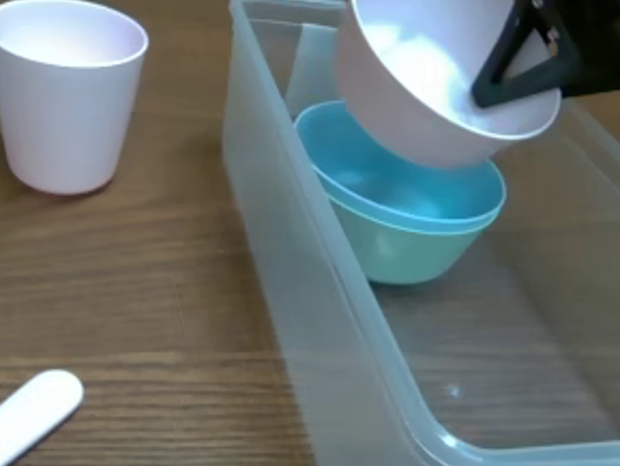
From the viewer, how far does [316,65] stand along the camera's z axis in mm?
438

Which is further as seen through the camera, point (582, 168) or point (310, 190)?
point (582, 168)

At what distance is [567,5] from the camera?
1.028ft

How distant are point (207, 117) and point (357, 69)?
17.2 cm

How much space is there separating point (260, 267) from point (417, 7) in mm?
164

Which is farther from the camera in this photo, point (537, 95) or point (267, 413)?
point (537, 95)

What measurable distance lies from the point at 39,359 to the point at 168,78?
277mm

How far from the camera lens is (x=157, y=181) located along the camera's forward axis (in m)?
0.408

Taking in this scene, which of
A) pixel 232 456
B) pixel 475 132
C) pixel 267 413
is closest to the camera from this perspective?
pixel 232 456

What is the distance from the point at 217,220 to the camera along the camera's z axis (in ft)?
1.294

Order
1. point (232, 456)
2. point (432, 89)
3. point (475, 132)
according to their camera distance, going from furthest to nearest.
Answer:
1. point (432, 89)
2. point (475, 132)
3. point (232, 456)

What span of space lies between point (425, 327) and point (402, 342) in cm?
1.9

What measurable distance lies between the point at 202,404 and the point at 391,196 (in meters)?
0.175

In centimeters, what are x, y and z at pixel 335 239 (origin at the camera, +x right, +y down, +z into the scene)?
(0.9, 0.2, 24.2)

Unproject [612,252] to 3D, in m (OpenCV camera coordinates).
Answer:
(0.157, 0.010, 0.359)

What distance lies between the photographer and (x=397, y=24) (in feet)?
1.246

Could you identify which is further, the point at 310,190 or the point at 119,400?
the point at 119,400

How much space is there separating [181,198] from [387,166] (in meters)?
0.121

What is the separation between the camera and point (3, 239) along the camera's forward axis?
340 mm

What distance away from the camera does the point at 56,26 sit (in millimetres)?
368

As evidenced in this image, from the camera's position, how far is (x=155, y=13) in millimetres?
596

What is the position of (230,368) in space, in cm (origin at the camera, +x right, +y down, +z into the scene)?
(-3.5, 6.0, 31.2)

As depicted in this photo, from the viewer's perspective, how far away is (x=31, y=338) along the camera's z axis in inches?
11.70
